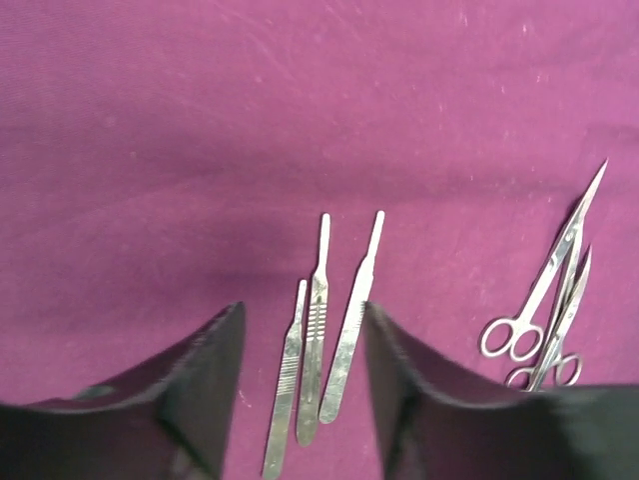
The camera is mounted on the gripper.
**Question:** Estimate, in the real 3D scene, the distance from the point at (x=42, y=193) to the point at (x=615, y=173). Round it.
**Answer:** 30 cm

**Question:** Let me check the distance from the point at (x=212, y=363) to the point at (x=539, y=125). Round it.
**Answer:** 20 cm

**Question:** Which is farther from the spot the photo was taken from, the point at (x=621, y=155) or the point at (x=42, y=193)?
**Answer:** The point at (x=621, y=155)

